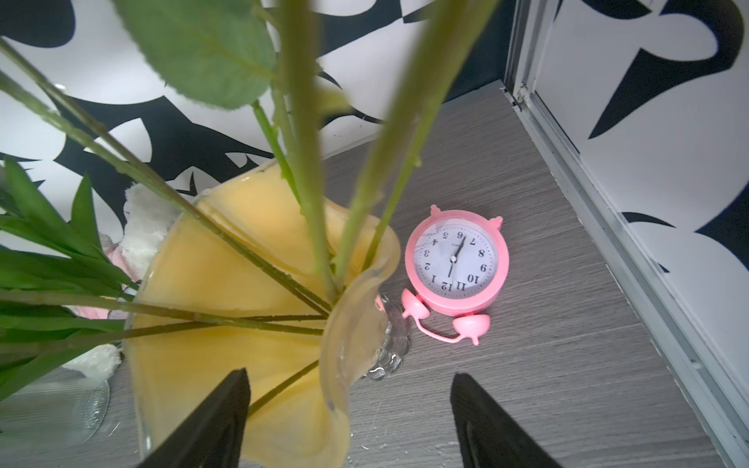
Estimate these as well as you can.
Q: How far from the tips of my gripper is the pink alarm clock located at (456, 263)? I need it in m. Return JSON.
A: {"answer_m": 0.222}
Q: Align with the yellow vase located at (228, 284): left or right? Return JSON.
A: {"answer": "left"}
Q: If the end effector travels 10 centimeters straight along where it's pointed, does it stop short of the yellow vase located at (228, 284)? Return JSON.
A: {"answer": false}
